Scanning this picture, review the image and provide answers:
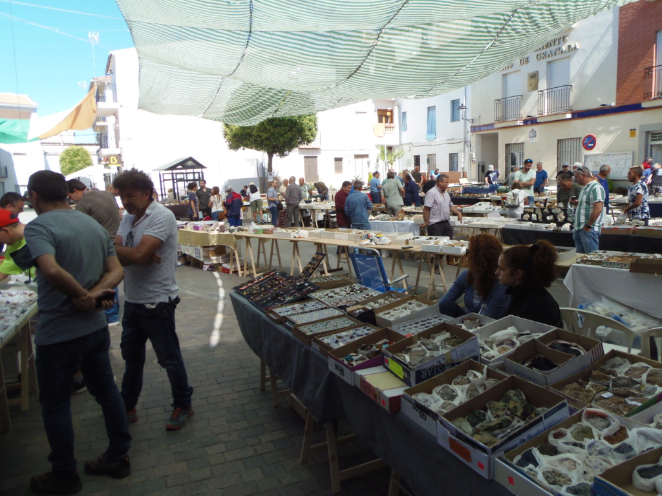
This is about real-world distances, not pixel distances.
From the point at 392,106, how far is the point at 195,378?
3305 cm

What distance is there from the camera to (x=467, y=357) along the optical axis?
2.36 meters

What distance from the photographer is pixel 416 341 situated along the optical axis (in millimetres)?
2631

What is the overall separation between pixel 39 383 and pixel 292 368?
58.1 inches

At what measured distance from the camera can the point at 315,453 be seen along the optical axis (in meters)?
3.34

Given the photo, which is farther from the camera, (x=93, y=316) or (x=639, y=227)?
(x=639, y=227)

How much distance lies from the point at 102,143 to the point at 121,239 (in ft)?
144

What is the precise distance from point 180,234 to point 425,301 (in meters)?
8.32

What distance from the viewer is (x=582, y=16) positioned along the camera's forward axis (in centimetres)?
464

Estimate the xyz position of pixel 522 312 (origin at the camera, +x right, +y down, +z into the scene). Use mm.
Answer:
(1209, 407, 3109)

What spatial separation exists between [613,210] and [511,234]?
4.46 meters

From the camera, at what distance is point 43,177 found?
277 cm

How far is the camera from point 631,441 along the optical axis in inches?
64.9

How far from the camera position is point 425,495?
6.49ft

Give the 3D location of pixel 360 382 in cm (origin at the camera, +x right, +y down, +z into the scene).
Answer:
(14, 66, 240)

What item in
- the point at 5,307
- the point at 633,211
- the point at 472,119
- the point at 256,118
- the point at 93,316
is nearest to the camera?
the point at 93,316

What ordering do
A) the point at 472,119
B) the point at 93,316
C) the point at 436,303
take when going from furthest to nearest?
1. the point at 472,119
2. the point at 436,303
3. the point at 93,316

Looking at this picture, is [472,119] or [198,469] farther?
[472,119]

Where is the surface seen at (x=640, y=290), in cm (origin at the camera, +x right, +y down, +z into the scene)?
(324, 44, 514)

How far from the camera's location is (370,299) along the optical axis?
3.82 metres

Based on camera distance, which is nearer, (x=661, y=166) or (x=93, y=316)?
(x=93, y=316)

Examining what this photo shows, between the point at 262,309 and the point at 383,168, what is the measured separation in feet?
103

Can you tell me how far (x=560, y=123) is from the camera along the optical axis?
20.8 meters
